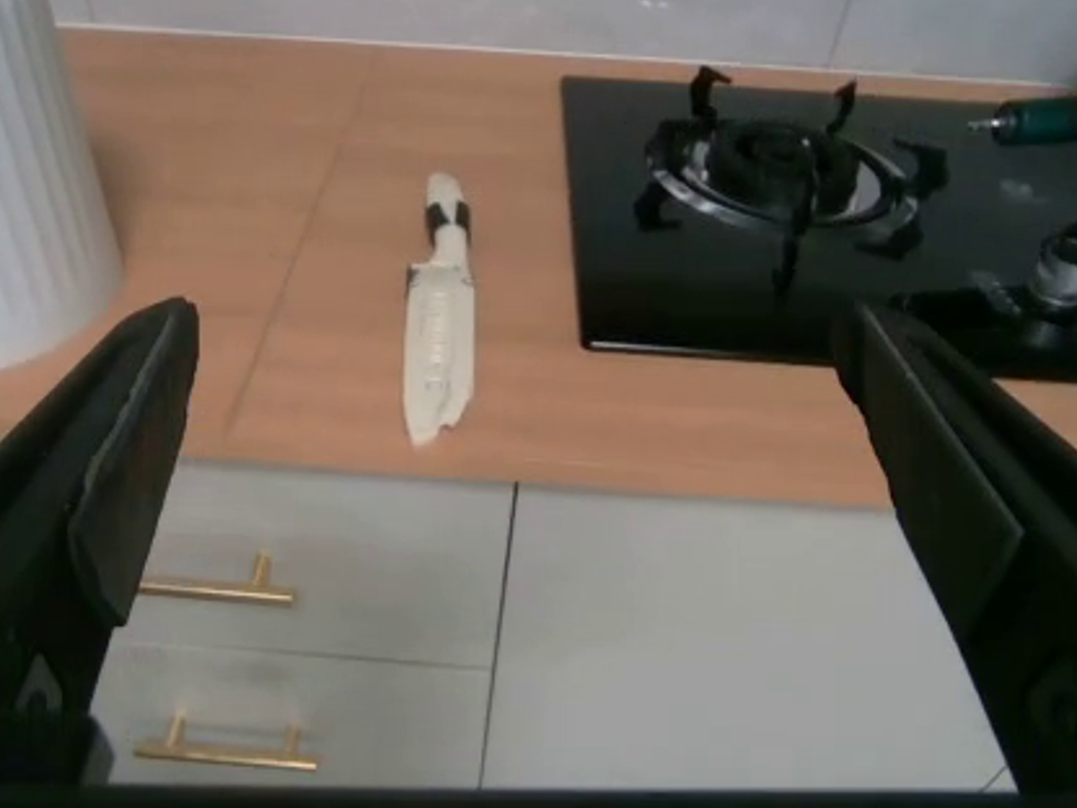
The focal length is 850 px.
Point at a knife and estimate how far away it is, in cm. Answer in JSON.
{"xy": [441, 278], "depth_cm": 53.3}
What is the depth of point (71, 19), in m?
0.903
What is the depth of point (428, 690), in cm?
64.1
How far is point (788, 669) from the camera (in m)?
0.597
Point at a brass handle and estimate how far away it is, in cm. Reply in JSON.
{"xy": [169, 747], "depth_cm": 70.0}
